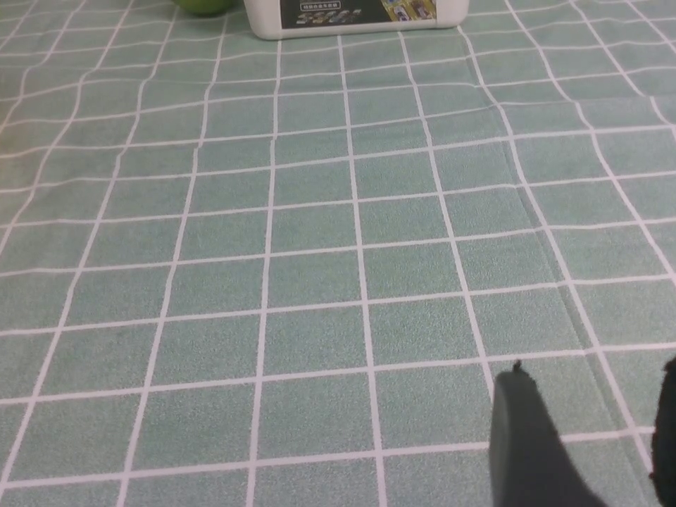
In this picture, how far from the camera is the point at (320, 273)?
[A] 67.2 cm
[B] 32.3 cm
B
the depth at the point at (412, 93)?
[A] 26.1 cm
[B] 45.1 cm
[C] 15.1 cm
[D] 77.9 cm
B
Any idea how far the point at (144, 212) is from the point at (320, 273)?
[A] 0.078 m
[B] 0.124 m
B
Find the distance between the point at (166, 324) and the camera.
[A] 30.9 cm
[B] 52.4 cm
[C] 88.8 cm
A
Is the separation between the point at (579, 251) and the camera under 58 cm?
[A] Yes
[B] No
A
